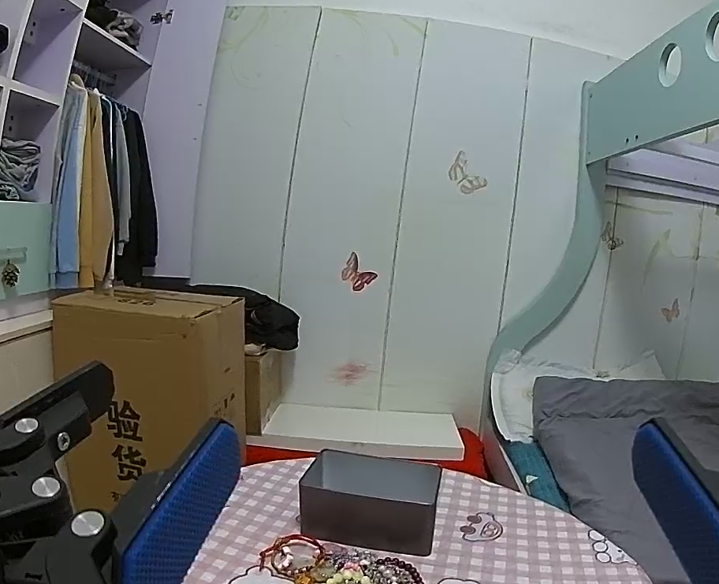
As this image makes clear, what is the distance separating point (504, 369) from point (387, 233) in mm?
631

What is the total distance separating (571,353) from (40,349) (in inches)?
67.44

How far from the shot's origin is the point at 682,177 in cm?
152.9

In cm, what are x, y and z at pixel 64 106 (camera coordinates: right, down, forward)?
(-86.9, -51.4, 114.2)

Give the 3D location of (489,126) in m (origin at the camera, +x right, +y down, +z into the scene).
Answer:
(0.448, -0.589, 1.616)

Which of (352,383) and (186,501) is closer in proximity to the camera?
(186,501)

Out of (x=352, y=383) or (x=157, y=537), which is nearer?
(x=157, y=537)

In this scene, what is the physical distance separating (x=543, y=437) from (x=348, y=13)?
1603 millimetres

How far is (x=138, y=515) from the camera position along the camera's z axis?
79 millimetres

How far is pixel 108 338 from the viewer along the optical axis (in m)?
1.034

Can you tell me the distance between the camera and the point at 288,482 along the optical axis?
595mm

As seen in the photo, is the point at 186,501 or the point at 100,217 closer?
the point at 186,501

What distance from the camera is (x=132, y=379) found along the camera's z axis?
1.043 m

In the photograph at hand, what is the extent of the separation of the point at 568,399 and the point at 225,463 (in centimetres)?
146.5

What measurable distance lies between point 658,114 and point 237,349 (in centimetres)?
127.9

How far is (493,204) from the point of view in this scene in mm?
1646

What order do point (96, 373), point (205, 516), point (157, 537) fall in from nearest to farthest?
point (157, 537)
point (205, 516)
point (96, 373)

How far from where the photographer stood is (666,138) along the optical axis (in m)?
1.006

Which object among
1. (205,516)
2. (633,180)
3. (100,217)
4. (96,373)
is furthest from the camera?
(633,180)

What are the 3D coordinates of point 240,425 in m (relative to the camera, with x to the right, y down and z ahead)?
(-0.340, 0.373, 1.313)

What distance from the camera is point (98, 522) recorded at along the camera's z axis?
71 mm

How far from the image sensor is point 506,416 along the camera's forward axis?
1.489 meters

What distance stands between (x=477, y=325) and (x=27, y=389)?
1.440 meters
